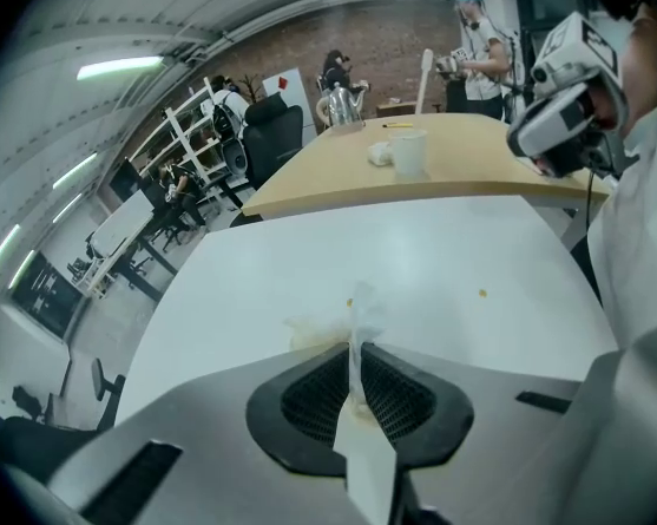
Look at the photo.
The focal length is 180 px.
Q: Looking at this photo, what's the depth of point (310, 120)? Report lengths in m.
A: Roughly 2.182 m from the viewpoint.
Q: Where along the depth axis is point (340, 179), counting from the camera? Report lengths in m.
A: About 0.360 m.
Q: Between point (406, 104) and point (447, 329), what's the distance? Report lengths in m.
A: I get 3.297 m.
